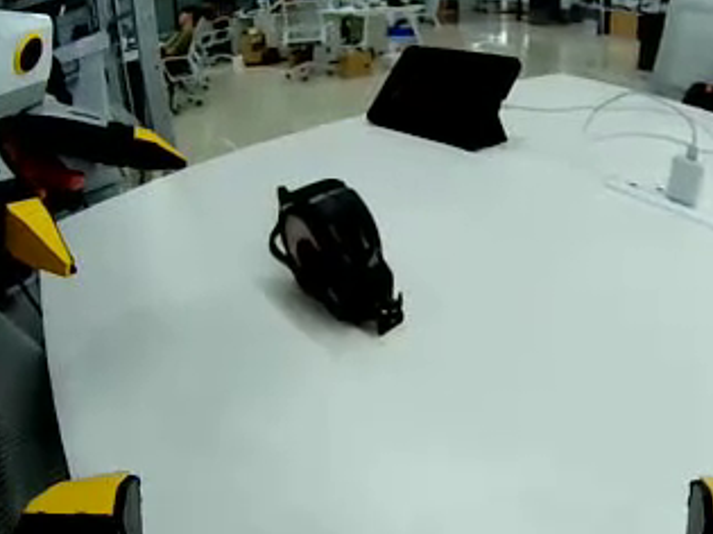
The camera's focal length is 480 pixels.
quick q: the spot at [121, 229] under 20 centimetres from the cam? Answer yes or no.
No
quick q: the spot at [189, 512] under 40 centimetres from the cam? Answer yes or no.
Yes
quick q: the spot at [576, 10] under 800 centimetres from the cam? Answer yes or no.
Yes
quick q: the spot at [139, 442] under 40 centimetres from the cam? Answer yes or no.
Yes
